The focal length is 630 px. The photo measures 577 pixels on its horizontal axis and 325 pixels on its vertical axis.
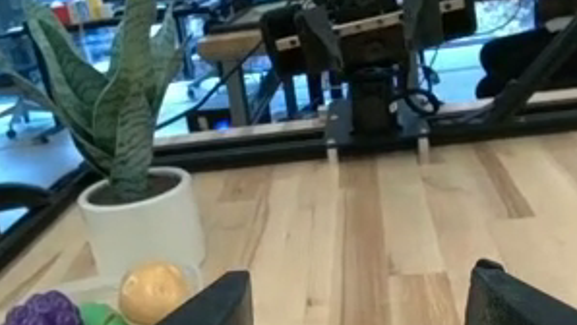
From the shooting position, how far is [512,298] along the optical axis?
89 millimetres

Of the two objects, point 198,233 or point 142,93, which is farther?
point 198,233

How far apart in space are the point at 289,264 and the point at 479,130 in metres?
0.340

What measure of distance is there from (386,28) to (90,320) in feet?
1.171

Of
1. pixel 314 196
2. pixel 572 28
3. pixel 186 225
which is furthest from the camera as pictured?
pixel 572 28

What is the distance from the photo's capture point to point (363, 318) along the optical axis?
0.431 meters

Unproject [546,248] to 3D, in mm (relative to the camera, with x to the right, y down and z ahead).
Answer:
(202, 68, 485)

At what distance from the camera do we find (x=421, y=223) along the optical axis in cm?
55.9

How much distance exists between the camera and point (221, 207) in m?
0.661

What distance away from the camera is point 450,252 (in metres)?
0.501

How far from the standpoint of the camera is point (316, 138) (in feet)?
2.644

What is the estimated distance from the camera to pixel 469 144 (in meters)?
0.737

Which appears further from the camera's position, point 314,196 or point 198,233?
point 314,196

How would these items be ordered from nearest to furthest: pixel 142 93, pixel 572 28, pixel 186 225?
pixel 142 93 → pixel 186 225 → pixel 572 28

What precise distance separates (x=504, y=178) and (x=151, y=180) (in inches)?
13.57

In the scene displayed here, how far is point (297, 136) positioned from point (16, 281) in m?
0.385

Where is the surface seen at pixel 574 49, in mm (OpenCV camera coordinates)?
(323, -128, 708)

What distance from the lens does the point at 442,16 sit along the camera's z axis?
0.569 m

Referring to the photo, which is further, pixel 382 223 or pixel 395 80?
pixel 395 80

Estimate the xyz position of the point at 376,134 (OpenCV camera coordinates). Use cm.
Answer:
(10.7, -3.3, 76.0)

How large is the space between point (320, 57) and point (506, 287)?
0.488 m

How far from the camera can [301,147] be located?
0.768m

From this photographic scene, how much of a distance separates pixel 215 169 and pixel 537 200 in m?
0.383
